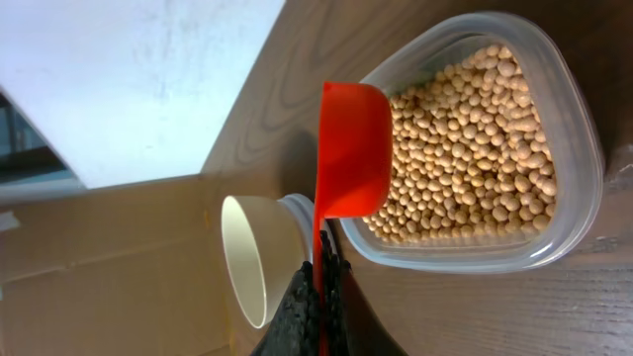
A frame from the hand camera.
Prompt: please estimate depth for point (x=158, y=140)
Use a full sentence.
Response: Seen from the camera, point (x=158, y=140) lies at a depth of 777 millimetres.

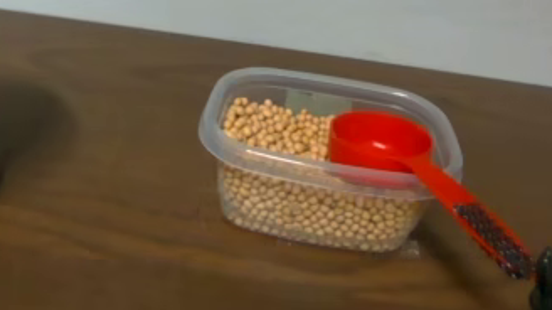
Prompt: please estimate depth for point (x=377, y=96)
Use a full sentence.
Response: Seen from the camera, point (x=377, y=96) lies at a depth of 395 millimetres.

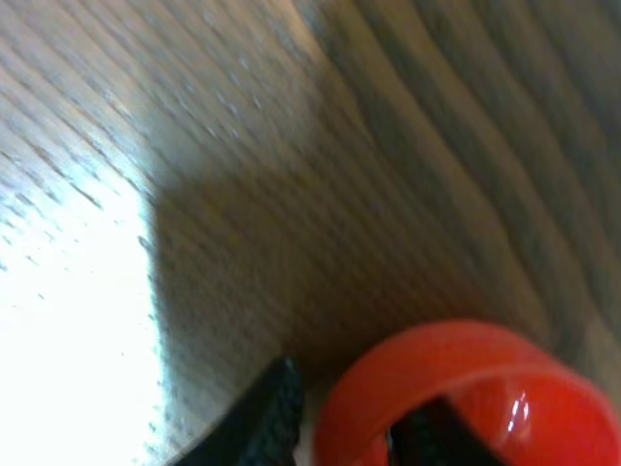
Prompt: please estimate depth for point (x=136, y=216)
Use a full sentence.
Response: Seen from the camera, point (x=136, y=216) lies at a depth of 87 millimetres.

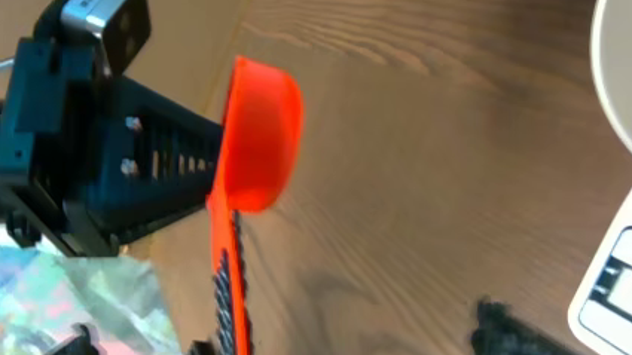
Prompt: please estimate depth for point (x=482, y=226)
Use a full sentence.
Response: Seen from the camera, point (x=482, y=226) lies at a depth of 329 millimetres.

